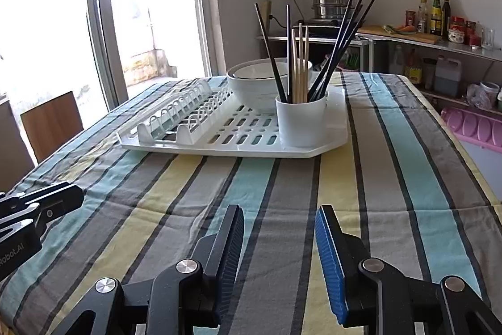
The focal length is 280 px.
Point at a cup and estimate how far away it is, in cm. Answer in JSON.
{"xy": [302, 128], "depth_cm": 35.4}
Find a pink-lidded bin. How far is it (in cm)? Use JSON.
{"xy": [496, 146], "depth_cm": 99.8}
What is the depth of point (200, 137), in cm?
42.5
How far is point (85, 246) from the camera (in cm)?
23.3
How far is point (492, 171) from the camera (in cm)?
104.3
